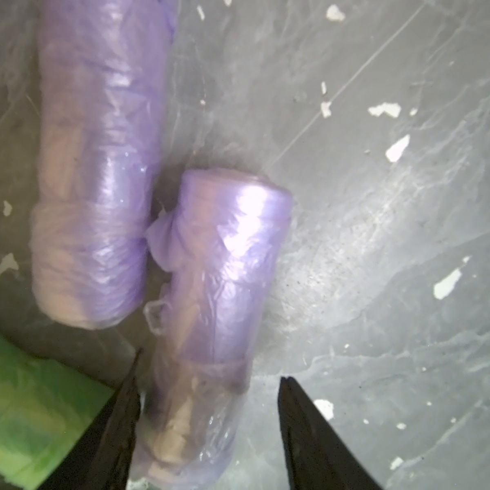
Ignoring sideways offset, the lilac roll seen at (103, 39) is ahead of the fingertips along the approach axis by 19 mm.
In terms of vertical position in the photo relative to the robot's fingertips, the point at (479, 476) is further down.
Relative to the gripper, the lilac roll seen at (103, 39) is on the left.
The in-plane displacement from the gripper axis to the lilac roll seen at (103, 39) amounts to 25 mm left and 98 mm up.
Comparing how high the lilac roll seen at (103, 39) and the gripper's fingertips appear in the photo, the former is higher.
